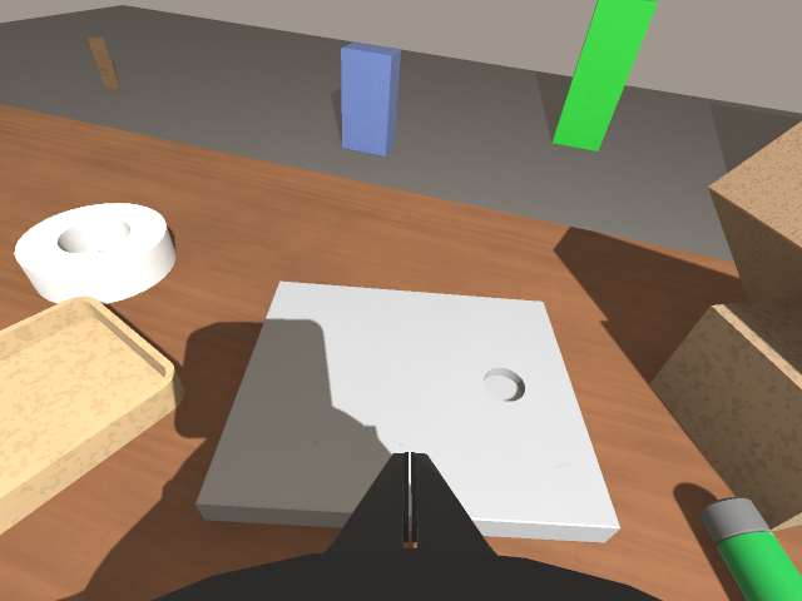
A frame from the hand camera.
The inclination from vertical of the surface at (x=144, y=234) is 90°.
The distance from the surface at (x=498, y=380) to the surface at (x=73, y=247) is 227 mm.
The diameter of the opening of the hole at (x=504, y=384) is 17 mm.
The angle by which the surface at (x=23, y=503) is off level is 90°.
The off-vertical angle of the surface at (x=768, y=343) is 90°.
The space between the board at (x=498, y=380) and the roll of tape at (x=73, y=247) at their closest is 66 mm.
